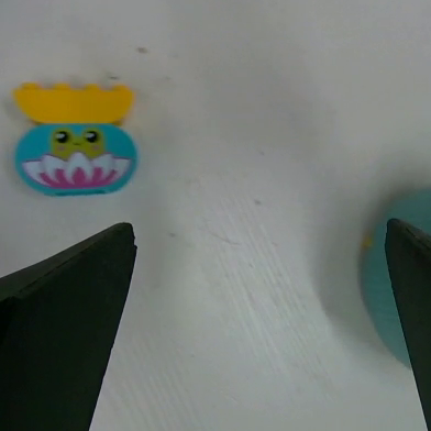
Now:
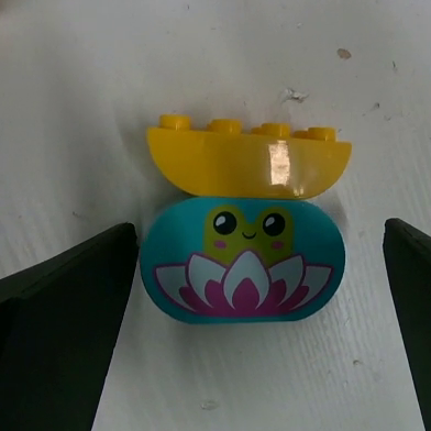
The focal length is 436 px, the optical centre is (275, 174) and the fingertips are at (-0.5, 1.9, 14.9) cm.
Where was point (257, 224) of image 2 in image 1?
[82, 137]
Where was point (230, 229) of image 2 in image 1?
[65, 140]
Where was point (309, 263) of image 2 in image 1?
[116, 157]
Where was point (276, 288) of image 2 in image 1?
[97, 171]
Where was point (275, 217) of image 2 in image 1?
[93, 133]
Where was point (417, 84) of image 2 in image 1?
[190, 65]
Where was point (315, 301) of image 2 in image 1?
[122, 178]
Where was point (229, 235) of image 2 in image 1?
[65, 143]
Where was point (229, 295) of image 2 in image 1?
[69, 176]
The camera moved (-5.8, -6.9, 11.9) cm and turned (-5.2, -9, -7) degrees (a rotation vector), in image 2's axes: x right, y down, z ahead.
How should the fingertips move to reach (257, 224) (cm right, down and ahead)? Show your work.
Match in image 1: (82, 137)
Lens distortion: small
Corrected for the turn = (82, 137) rotated by (5.2, 9, 7) degrees = (165, 81)
Parallax in y = 81 − 224 = -143 px
Pixels from centre = 81 − 174 = -93 px
Depth = (focal length × move down − pixels from centre × move ahead) / parallax = (436 × (-6.9) − (-93) × 11.9) / (-143) = (-3008.4 − (-1106.7)) / (-143) = -1901.7 / (-143) = 13.3 cm
Right of the camera = (x − centre x) × depth / focal length = (257 − 275) × 13.3 / 436 = -0.5 cm
Down from the camera = (y − centre y) × depth / focal length = (224 − 174) × 13.3 / 436 = 1.5 cm
From the fingertips = (right, down, depth) − fingertips = (-0.5, 1.5, 13.3) − (-0.5, 1.9, 14.9) = (0.0, -0.4, -1.6) cm
Between the fingers? maybe
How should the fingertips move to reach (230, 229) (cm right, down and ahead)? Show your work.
Match in image 1: (65, 140)
Lens distortion: small
Corrected for the turn = (65, 140) rotated by (5.2, 9, 7) degrees = (149, 83)
Parallax in y = 83 − 229 = -146 px
Pixels from centre = 83 − 174 = -91 px
Depth = (focal length × move down − pixels from centre × move ahead) / parallax = (436 × (-6.9) − (-91) × 11.9) / (-146) = (-3008.4 − (-1082.9)) / (-146) = -1925.5 / (-146) = 13.2 cm
Right of the camera = (x − centre x) × depth / focal length = (230 − 275) × 13.2 / 436 = -1.4 cm
Down from the camera = (y − centre y) × depth / focal length = (229 − 174) × 13.2 / 436 = 1.7 cm
From the fingertips = (right, down, depth) − fingertips = (-1.4, 1.7, 13.2) − (-0.5, 1.9, 14.9) = (-0.9, -0.2, -1.7) cm
Between the fingers? maybe
